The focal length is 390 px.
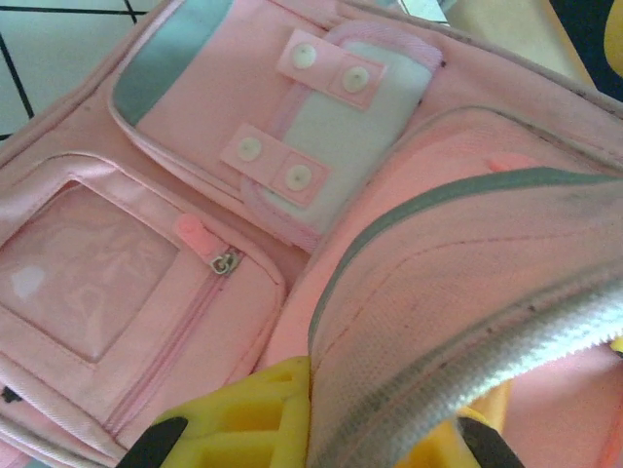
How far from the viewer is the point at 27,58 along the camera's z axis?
0.271 metres

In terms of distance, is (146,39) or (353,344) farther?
(146,39)

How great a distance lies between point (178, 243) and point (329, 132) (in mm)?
107

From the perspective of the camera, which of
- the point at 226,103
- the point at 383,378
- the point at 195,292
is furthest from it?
the point at 226,103

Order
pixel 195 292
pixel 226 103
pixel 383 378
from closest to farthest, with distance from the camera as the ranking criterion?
1. pixel 383 378
2. pixel 195 292
3. pixel 226 103

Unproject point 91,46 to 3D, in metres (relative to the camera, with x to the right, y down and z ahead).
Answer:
(-0.170, -0.148, 0.298)

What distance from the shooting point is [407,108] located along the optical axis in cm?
22.7

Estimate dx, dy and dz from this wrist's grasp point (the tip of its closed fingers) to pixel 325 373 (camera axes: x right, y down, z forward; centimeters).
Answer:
(0.1, -1.0, -2.6)

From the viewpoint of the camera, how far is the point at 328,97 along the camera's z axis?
23.6cm

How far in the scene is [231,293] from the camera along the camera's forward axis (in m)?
0.199

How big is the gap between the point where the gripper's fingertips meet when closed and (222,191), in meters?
0.150

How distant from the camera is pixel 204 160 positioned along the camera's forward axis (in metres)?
0.228

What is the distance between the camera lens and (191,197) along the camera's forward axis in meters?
0.224

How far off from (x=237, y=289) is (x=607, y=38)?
24.80 inches

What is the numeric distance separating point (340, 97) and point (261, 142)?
5.6 cm

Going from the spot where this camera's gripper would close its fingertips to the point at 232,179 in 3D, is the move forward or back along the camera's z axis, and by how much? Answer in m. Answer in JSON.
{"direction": "forward", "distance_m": 0.130}

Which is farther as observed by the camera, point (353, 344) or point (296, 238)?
point (296, 238)

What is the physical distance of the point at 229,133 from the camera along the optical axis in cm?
23.4

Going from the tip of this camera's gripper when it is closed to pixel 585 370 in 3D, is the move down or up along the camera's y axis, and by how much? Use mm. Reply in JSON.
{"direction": "down", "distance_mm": 36}

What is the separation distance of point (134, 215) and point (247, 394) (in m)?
0.171

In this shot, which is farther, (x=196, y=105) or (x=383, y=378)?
(x=196, y=105)

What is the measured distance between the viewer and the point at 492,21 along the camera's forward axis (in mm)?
625

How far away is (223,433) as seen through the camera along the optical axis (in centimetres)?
6.1

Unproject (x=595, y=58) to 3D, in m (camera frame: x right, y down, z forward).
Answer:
(0.405, -0.252, 0.540)

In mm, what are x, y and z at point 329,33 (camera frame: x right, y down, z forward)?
(13, -135, 255)

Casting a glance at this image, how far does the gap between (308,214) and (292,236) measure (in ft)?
0.048

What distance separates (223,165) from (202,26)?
10.5cm
